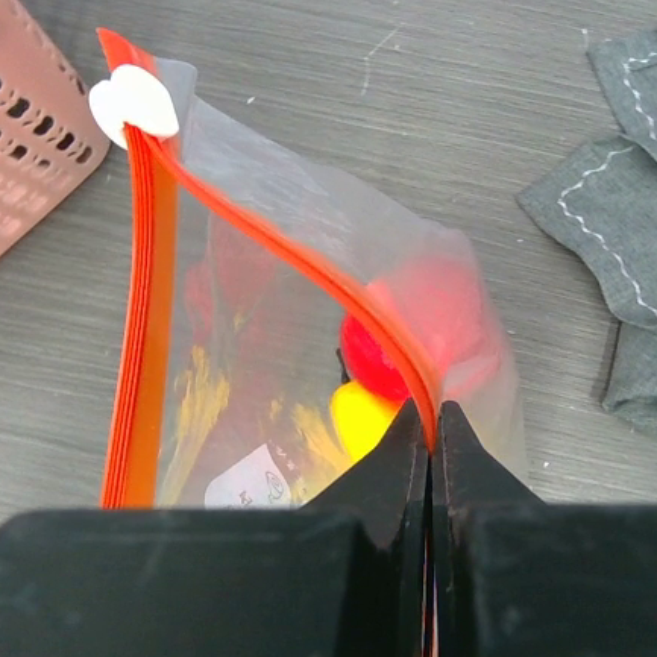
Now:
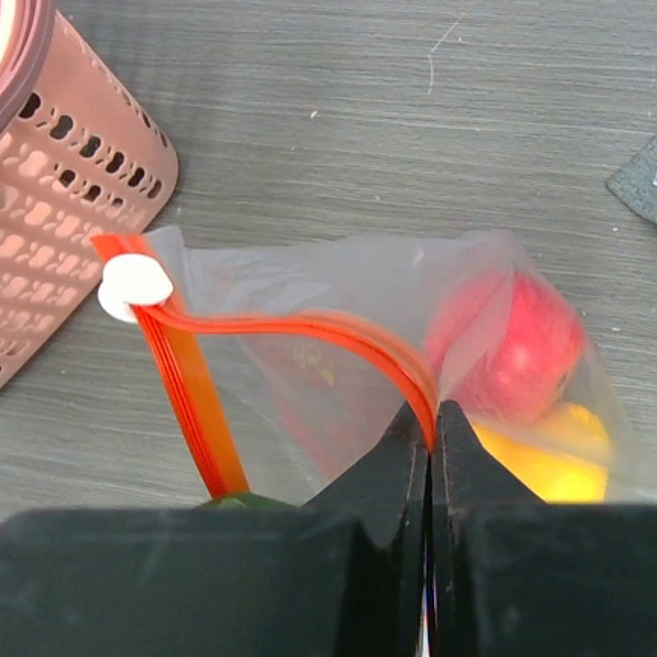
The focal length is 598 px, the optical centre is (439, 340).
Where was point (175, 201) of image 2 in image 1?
[105, 168]
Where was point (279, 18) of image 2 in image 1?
[226, 3]
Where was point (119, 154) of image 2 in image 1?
[48, 117]
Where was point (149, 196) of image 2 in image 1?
[78, 161]
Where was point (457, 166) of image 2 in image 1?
[382, 166]
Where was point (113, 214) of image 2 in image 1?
[38, 175]
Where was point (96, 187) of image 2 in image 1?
[22, 147]
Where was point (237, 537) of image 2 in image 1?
on the gripper
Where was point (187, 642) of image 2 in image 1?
on the gripper
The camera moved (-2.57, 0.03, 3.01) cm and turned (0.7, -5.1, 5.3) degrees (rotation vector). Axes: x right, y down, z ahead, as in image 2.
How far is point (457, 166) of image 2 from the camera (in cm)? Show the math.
In image 1: (382, 166)
Lens distortion: small
Corrected for the turn = (382, 166) rotated by (-0.7, 5.1, -5.3) degrees = (420, 178)
Disparity in x = 420 - 457 = -37 px
Pixels from centre = 420 - 439 = -19 px
Depth = (focal length * move right - pixels from centre * move ahead) / disparity = (598 * (-2.57) - (-19) * 3.01) / (-37) = (-1536.86 - (-57.19)) / (-37) = -1479.67 / (-37) = 40.0 cm
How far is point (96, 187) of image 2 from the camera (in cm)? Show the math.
In image 1: (22, 147)
Lens distortion: too large to triangulate
Depth by eye ~ 33.5 cm
